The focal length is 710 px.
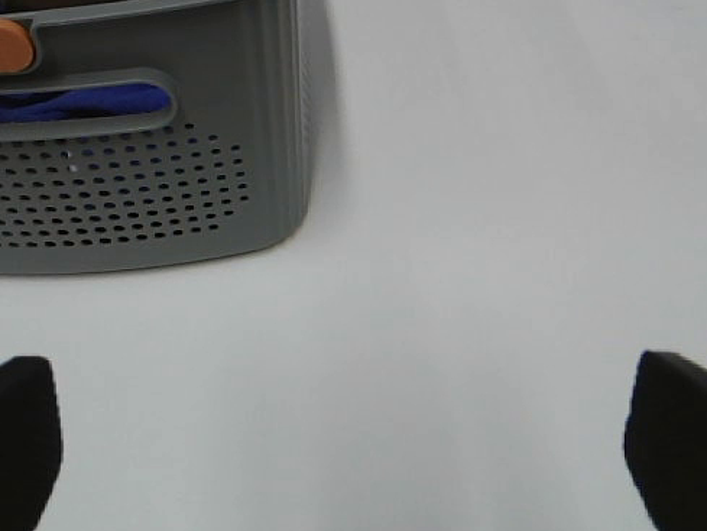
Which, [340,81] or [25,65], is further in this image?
[340,81]

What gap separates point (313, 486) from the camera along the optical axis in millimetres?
367

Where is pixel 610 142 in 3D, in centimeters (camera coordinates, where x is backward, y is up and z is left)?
(-50.9, 8.8, -18.3)

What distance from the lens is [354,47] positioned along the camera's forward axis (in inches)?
22.92

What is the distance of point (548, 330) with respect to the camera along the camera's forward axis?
418 mm

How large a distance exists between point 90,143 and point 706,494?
31.9 centimetres

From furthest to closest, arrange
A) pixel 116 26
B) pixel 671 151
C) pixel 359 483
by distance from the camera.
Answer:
pixel 671 151, pixel 359 483, pixel 116 26

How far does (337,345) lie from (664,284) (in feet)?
0.654

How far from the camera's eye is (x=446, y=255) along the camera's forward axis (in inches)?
17.77

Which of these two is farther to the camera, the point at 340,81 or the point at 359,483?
the point at 340,81

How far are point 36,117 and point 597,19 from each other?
1.508ft

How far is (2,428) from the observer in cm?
10.2

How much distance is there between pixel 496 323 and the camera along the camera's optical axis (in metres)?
0.421

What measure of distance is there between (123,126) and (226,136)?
5.1 centimetres

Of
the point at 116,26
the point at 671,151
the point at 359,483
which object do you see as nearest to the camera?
the point at 116,26

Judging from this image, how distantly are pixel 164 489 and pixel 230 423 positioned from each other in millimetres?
46

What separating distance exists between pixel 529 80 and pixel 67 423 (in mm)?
404

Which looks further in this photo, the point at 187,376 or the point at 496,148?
the point at 496,148

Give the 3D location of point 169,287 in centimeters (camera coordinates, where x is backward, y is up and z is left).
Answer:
(-44.1, -1.3, 11.3)

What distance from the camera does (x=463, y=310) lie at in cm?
42.7

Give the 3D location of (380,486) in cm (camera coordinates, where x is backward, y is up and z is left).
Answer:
(-36.7, -11.0, -1.4)

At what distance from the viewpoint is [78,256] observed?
424 mm

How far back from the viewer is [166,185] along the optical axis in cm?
38.3
